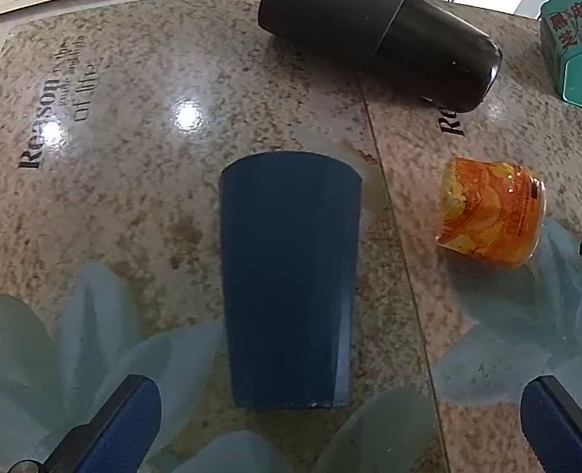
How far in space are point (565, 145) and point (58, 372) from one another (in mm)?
434

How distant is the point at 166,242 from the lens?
259mm

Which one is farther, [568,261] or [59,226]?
[568,261]

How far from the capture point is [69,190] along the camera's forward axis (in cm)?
26.8

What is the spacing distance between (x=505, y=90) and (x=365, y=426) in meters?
0.315

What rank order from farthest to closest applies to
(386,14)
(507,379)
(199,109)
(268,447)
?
1. (199,109)
2. (386,14)
3. (507,379)
4. (268,447)

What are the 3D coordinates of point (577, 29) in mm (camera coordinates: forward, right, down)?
(300, 256, -198)

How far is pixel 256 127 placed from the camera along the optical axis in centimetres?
29.9

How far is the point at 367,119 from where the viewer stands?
31.2cm

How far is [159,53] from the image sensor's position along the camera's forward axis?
0.325 meters

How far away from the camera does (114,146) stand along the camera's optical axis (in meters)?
0.284

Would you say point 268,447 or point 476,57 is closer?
point 268,447

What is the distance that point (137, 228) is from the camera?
26.1 centimetres

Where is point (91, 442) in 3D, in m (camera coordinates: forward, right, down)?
(0.081, -0.046, 0.044)

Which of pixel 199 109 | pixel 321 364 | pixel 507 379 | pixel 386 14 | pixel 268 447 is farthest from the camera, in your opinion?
pixel 199 109

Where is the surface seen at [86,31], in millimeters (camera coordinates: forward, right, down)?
(334, -194, -188)

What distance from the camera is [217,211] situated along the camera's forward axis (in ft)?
0.886

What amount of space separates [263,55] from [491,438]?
0.326 metres

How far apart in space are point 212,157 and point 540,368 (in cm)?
26.4

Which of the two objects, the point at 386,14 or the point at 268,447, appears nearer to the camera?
the point at 268,447

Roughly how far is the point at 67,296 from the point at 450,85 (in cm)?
29.3

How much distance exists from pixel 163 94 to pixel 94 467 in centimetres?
28.2

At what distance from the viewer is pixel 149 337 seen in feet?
0.769
